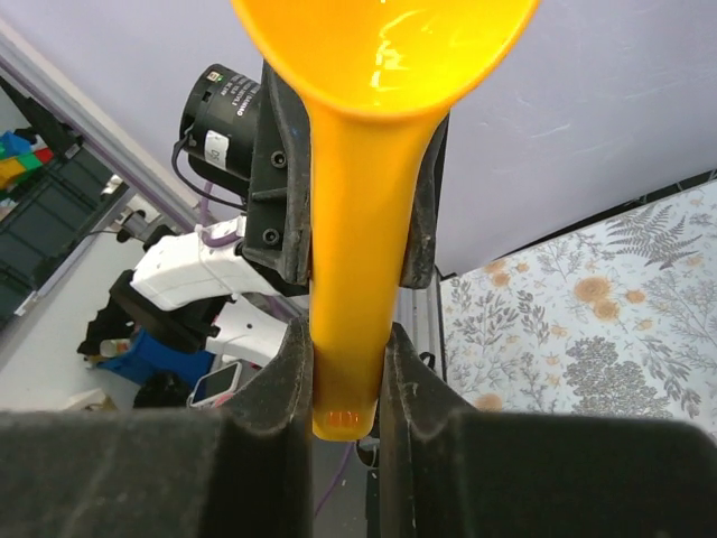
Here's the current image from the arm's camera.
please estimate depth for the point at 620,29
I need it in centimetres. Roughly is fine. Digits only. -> 55
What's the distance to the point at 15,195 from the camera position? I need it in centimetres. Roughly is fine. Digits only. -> 217
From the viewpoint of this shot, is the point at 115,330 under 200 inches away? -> Yes
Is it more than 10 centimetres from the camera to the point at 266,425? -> No
